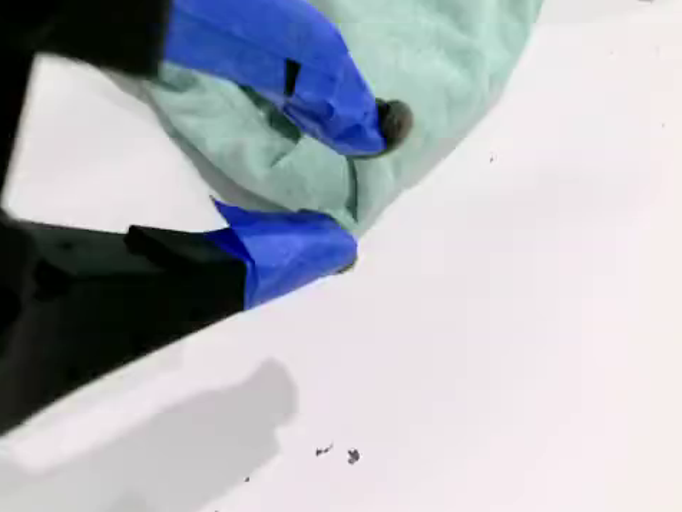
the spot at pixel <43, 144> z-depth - 201 millimeters
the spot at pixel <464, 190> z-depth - 209 millimeters
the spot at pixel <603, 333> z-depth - 177 millimeters
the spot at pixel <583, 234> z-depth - 202 millimeters
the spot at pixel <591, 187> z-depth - 217 millimeters
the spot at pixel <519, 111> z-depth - 239 millimeters
